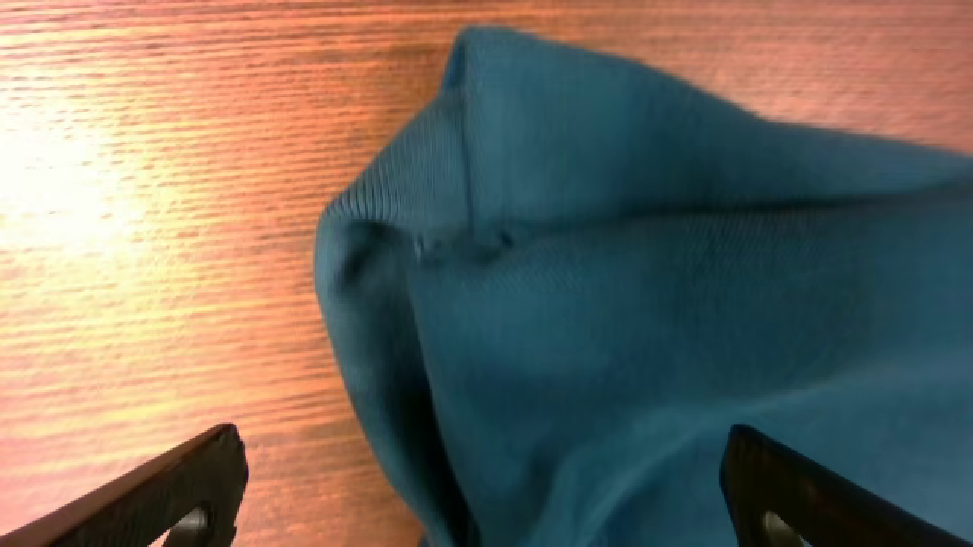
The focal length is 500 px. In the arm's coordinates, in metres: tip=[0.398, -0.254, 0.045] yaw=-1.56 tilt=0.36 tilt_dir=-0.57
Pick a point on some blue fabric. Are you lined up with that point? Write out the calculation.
Blue fabric: at (633, 268)
Spot straight below the gripper: (451, 370)
Gap right in the image ~ 0.053 m
Gap up in the image ~ 0.027 m
Image right, in the arm's axes = (cos(yaw), sin(yaw)) = (cos(-1.56), sin(-1.56)) = (0.011, -1.000)
Image up, in the arm's axes = (-sin(yaw), cos(yaw)) = (1.000, 0.011)
Move = gap right * image right + gap up * image up = 0.053 * (0.011, -1.000) + 0.027 * (1.000, 0.011) = (0.028, -0.053) m
Target = tip + move = (0.398, -0.254) + (0.028, -0.053) = (0.426, -0.307) m
Length of the move = sqrt(0.028**2 + (-0.053)**2) = 0.060 m
Lined up (within 0.02 m)? 0.060 >= 0.02, so no
